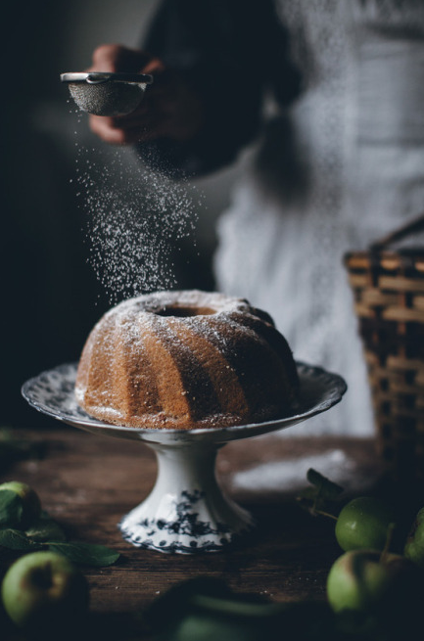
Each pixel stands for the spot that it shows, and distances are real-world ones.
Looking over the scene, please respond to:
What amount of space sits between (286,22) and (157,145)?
672mm

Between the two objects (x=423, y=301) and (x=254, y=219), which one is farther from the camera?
(x=254, y=219)

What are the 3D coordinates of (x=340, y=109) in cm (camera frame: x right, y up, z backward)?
(27, 45, -141)

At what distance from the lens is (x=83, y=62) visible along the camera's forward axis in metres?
1.89

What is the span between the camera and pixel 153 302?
95 centimetres

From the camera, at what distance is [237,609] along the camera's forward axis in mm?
619

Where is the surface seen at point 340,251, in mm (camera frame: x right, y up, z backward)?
(283, 151, -1470)

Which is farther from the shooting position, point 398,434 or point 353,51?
point 353,51

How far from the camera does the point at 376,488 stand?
1097 mm

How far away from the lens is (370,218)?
1.43m

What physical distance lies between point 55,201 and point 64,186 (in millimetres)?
50

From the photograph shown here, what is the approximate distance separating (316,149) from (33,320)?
985 millimetres

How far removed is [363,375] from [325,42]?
709 mm

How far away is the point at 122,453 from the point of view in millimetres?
1292

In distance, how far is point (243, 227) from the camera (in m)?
1.53

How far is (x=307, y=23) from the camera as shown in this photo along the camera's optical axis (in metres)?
1.40

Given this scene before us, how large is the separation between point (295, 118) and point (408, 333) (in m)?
0.62

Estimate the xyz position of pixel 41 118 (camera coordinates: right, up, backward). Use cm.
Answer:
(-48, 57, -188)

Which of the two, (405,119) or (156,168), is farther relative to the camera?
(405,119)

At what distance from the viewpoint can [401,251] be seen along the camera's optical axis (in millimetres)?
1165

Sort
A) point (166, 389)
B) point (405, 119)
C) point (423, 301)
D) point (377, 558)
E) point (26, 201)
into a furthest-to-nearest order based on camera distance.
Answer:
point (26, 201) → point (405, 119) → point (423, 301) → point (166, 389) → point (377, 558)

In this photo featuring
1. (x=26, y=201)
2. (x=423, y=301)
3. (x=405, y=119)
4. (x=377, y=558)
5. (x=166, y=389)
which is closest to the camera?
(x=377, y=558)

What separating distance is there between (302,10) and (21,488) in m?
1.10
